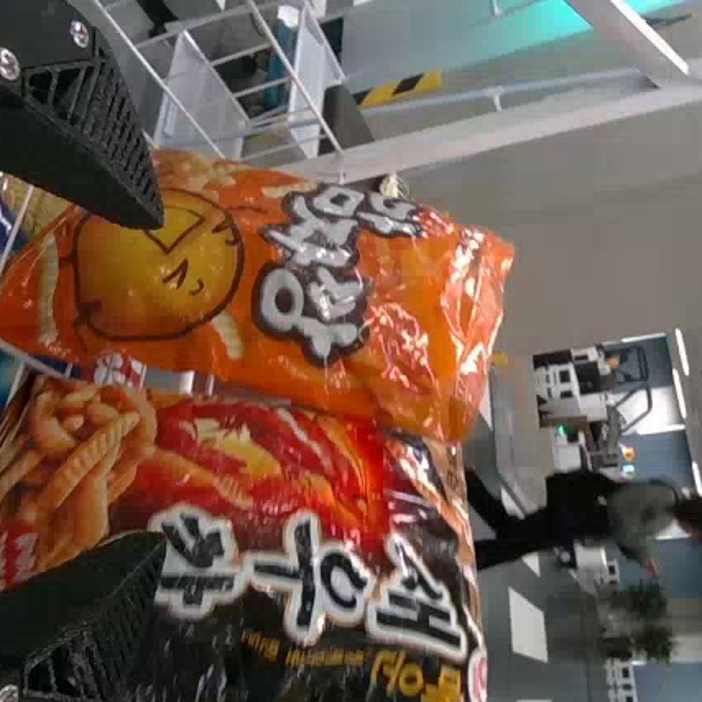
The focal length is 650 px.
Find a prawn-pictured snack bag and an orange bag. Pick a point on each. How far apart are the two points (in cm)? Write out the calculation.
Prawn-pictured snack bag: pixel (316, 620), depth ≈ 21.7 cm
Orange bag: pixel (341, 300), depth ≈ 28.4 cm
Difference in the image plane ≈ 11.6 cm
Depth difference = 28.4 − 21.7 = 6.7 cm
Total distance = √(difference in the image plane² + depth difference²) = √(11.6² + 6.7²) = 13.4 cm
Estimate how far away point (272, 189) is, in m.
0.318
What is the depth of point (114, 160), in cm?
13.3
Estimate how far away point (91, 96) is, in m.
0.124
